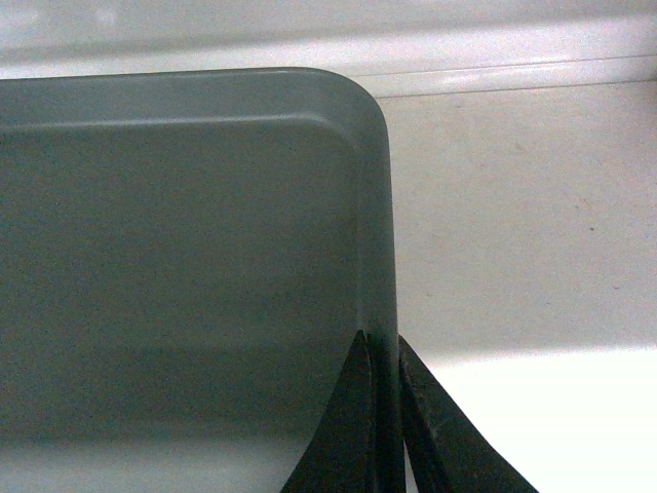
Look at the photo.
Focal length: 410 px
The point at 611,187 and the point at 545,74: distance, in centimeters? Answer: 10.9 cm
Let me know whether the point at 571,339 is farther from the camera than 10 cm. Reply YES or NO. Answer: YES
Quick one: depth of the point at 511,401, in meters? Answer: 0.189 m
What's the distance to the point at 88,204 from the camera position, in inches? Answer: 5.3 in
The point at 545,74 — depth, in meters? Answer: 0.309 m
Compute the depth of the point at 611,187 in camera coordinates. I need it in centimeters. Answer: 25.8 cm
